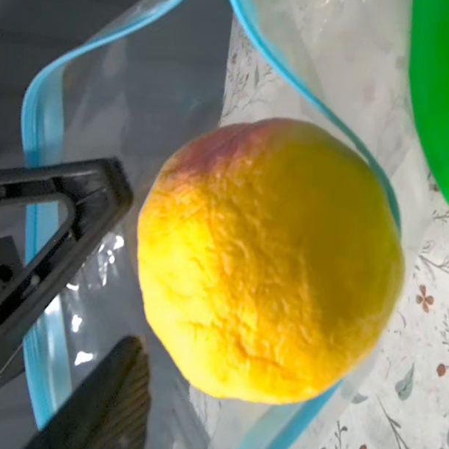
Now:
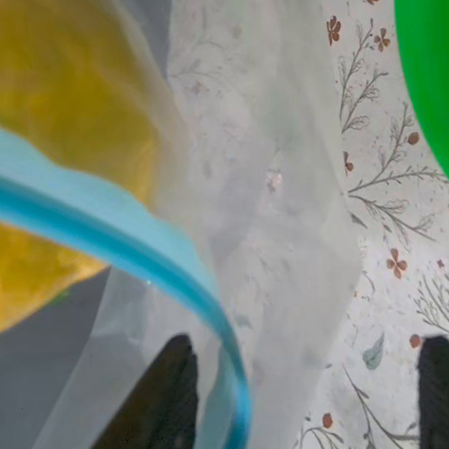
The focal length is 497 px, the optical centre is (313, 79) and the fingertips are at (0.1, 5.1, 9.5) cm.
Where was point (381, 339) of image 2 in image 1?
[411, 370]
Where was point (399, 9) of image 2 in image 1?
[412, 78]
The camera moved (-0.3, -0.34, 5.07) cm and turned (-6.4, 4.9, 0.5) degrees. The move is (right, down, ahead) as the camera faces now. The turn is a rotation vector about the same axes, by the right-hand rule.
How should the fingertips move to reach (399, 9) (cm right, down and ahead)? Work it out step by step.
In image 1: (412, 78)
Lens distortion: small
Without the rotation = (412, 78) rotated by (6.4, -4.9, -0.5) degrees = (369, 22)
Disparity in x = 369 - 399 = -30 px
Pixels from centre = 369 - 313 = 56 px
Depth = (focal length × move right - pixels from centre × move ahead) / disparity = (497 × (-0.3) - 56 × 5.07) / (-30) = (-149.1 - 283.92) / (-30) = -433.02 / (-30) = 14.4 cm
Right of the camera = (x - centre x) × depth / focal length = (399 - 313) × 14.4 / 497 = 2.5 cm
Down from the camera = (y - centre y) × depth / focal length = (9 - 79) × 14.4 / 497 = -2.0 cm
From the fingertips = (right, down, depth) - fingertips = (2.5, -2.0, 14.4) - (0.1, 5.1, 9.5) = (2.4, -7.1, 4.9) cm
Between the fingers? no
